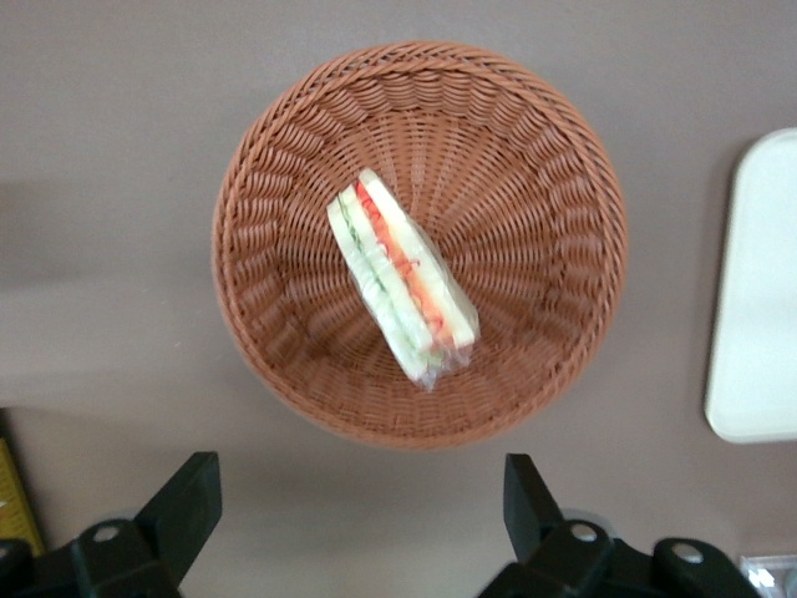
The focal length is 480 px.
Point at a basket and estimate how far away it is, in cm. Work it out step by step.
Pixel: (480, 148)
Endpoints: (213, 245), (625, 245)
Span in pixels = 625 - 213 = 412 px
True span: about 28.6 cm
Distance from the camera = focal length * true span / span in pixels = 480 * 28.6 / 412 = 33.3 cm
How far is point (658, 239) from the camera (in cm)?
39.1
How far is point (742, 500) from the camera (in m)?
0.47
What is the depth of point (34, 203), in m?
0.38
